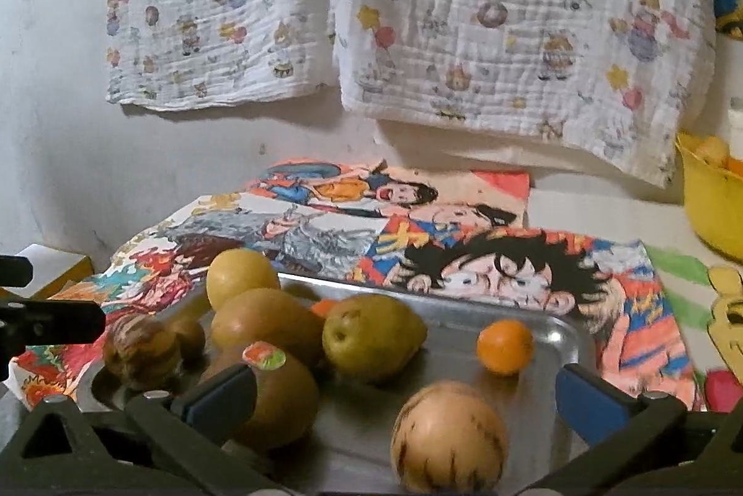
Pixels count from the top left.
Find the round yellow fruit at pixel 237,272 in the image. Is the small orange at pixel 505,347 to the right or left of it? right
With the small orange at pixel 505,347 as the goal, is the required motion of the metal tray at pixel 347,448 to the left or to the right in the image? right
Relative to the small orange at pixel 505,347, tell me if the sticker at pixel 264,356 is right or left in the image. left
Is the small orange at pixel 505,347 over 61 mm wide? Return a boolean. false
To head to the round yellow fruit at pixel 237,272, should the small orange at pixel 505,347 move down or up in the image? up
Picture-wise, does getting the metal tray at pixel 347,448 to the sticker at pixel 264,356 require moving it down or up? up
